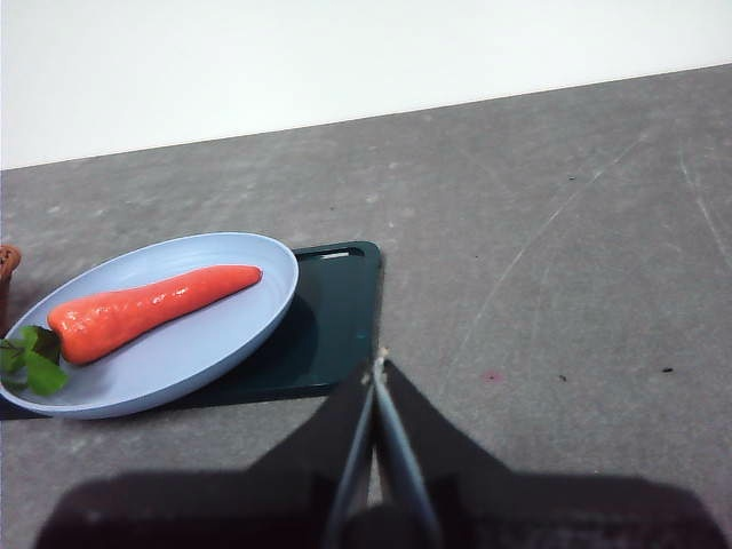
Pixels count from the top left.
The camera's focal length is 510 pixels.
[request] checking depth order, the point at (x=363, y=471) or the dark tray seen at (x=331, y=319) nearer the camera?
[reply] the point at (x=363, y=471)
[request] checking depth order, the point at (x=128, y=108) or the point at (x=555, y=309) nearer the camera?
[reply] the point at (x=555, y=309)
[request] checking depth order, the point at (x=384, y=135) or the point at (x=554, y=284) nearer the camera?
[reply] the point at (x=554, y=284)
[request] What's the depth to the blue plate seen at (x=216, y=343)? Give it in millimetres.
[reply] 340mm
